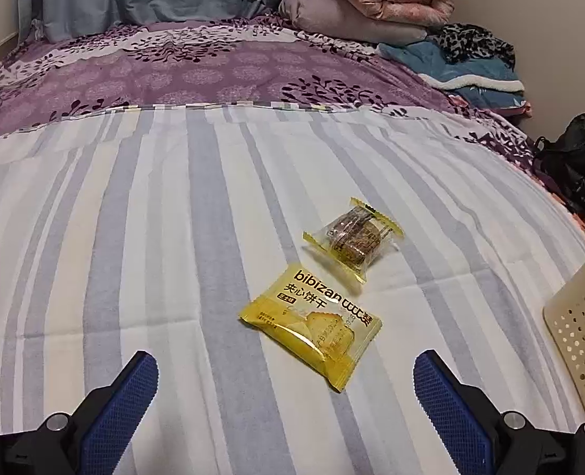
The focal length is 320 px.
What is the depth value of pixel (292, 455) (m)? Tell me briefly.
The estimated depth of pixel (292, 455) from the camera is 0.143 m.

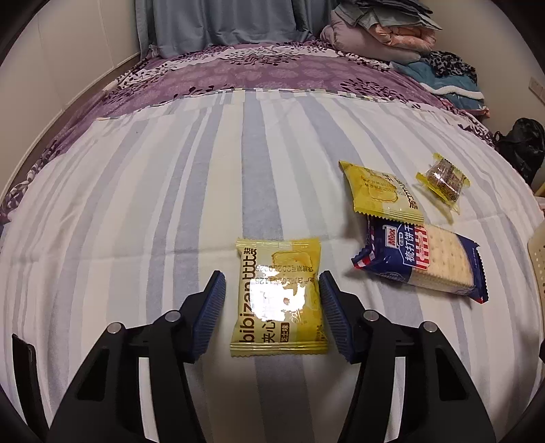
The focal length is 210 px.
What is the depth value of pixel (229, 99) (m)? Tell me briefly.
The estimated depth of pixel (229, 99) from the camera is 0.414 m.

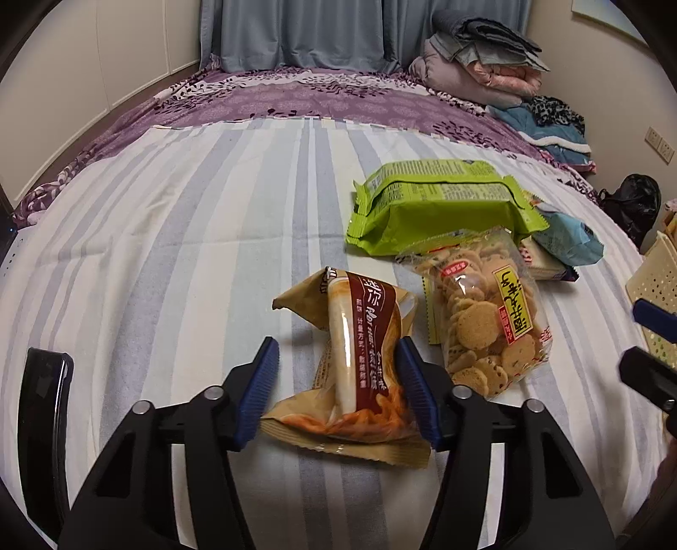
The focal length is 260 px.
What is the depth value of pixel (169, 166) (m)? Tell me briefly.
The estimated depth of pixel (169, 166) from the camera is 0.263 m.

